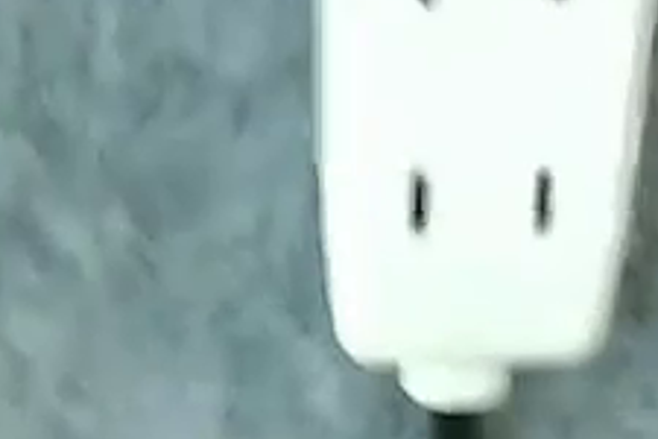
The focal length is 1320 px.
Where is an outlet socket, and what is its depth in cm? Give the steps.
Position in the image: (486, 92)
Edge pixels: (317, 121), (644, 121)
Size in the image = 644 − 317 = 327 px
Physical size ≈ 3.0 cm
Depth = focal length × physical size ÷ size in the image = 1320 × 3.0 ÷ 327 = 12.1 cm
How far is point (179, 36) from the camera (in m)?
0.139
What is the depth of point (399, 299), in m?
0.132
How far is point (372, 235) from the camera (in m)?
0.130
